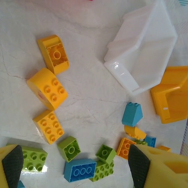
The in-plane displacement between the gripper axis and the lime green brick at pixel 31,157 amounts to 65 mm left and 116 mm down.
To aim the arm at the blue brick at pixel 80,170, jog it 11 mm right and 188 mm down.
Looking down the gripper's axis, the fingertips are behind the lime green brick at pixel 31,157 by 100 mm.
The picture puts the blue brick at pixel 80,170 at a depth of 294 mm.
